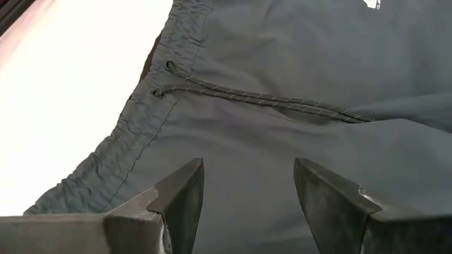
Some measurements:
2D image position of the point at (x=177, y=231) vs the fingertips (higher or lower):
lower
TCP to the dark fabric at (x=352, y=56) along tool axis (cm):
21
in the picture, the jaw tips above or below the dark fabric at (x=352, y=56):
below
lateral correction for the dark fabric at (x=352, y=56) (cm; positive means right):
15
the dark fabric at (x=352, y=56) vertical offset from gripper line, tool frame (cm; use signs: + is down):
-4
